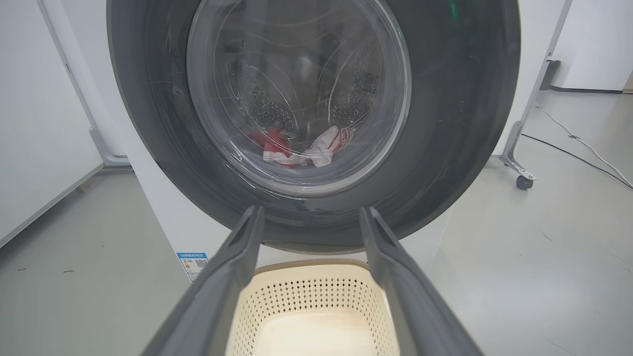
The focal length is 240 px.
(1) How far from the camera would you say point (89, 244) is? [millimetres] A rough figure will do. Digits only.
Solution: 659
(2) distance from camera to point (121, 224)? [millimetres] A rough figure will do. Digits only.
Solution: 730
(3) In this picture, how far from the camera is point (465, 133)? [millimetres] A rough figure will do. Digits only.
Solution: 267
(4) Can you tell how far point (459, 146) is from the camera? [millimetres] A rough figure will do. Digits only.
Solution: 275
